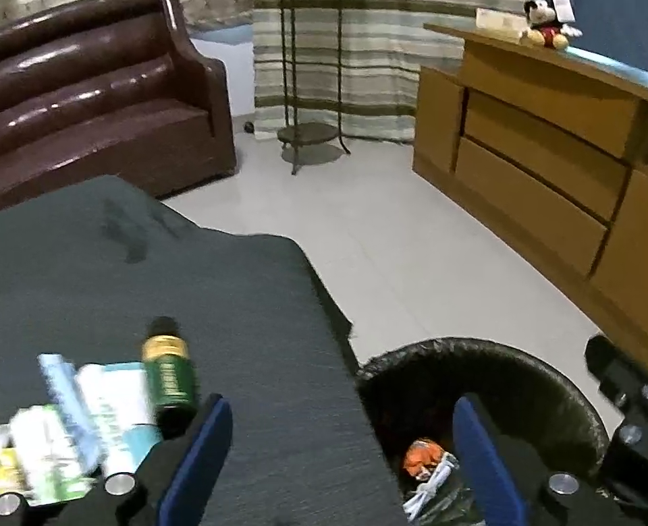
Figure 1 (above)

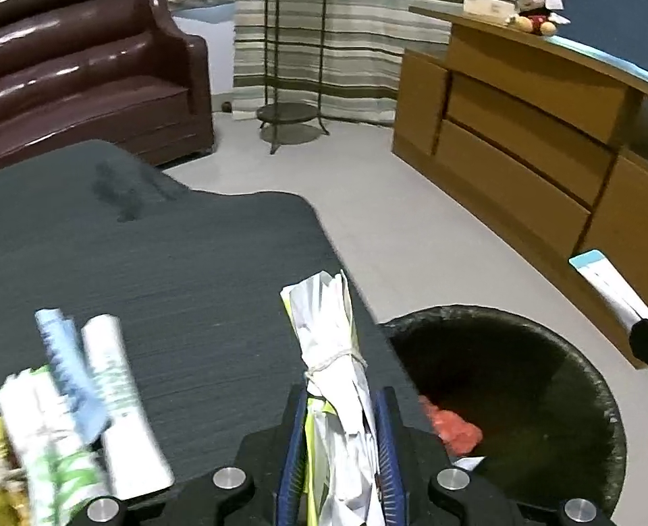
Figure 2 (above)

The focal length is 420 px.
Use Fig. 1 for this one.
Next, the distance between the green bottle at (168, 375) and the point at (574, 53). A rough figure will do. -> 144 cm
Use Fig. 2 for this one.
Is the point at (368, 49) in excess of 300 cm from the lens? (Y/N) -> N
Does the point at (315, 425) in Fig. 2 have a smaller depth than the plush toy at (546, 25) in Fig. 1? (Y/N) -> Y
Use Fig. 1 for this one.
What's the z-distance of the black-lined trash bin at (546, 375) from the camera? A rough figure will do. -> 31 cm
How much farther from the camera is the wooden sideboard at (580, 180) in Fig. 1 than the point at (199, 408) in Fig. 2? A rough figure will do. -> 77 cm
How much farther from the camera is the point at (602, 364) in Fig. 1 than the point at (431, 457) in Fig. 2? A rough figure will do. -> 5 cm
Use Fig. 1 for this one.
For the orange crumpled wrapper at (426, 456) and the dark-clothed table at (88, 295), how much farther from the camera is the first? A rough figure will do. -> 11 cm
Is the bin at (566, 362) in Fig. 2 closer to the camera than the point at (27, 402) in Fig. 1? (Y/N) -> N
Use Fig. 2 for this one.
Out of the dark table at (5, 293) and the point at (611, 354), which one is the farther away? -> the point at (611, 354)
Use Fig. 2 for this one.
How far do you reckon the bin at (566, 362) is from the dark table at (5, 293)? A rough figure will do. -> 43 cm
